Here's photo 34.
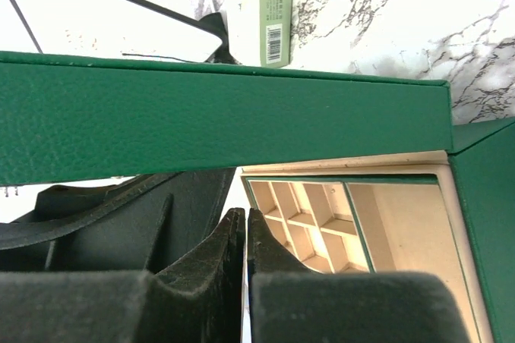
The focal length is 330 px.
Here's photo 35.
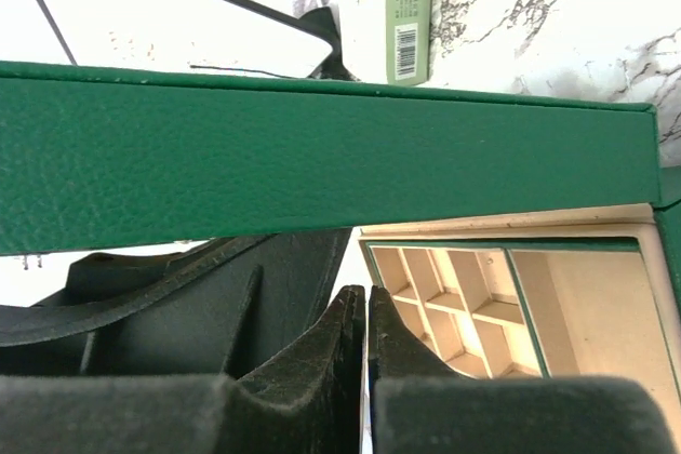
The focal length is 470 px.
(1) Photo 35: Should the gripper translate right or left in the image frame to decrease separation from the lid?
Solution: left
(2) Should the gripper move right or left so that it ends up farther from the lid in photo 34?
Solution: right
